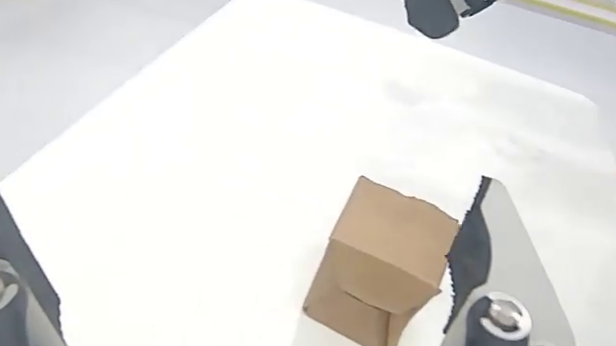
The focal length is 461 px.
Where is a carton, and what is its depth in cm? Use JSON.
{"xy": [382, 262], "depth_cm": 28.9}
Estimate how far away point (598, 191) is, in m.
0.533
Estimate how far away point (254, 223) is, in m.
0.414
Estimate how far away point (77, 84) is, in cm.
155.2
